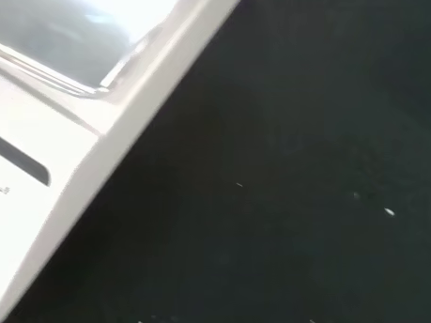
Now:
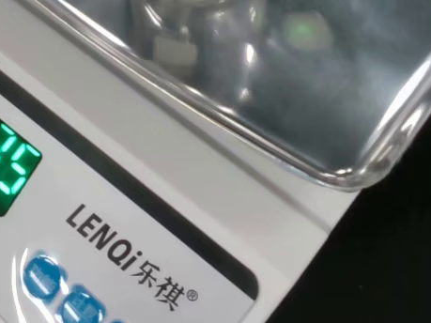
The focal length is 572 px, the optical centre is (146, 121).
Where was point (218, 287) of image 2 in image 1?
[23, 182]
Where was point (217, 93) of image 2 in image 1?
[10, 41]
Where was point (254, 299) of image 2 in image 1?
[48, 185]
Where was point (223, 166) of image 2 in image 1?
[26, 96]
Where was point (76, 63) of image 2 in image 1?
out of view
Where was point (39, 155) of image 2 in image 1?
out of view
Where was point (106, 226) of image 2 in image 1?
out of view
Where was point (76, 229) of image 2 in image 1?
out of view
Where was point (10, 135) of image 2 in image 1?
out of view
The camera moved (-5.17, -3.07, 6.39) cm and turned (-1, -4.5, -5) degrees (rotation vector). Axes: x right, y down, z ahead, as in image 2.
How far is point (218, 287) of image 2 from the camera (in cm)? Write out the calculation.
In image 1: (23, 182)
Lens distortion: small
With the camera's turn undone = (23, 182) rotated by (1, 4.5, 5) degrees = (65, 162)
Shift in x = 65 - 218 = -153 px
Pixels from centre = 65 - 146 = -81 px
Depth = (focal length * move right - pixels from centre * move ahead) / shift = (572 * (-5.17) - (-81) * 6.39) / (-153) = (-2957.24 - (-517.59)) / (-153) = -2439.65 / (-153) = 15.9 cm
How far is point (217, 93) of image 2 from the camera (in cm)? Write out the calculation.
In image 1: (10, 41)
Lens distortion: small
With the camera's turn undone = (10, 41) rotated by (1, 4.5, 5) degrees = (64, 23)
Shift in x = 64 - 217 = -153 px
Pixels from centre = 64 - 146 = -82 px
Depth = (focal length * move right - pixels from centre * move ahead) / shift = (572 * (-5.17) - (-82) * 6.39) / (-153) = (-2957.24 - (-523.98)) / (-153) = -2433.26 / (-153) = 15.9 cm
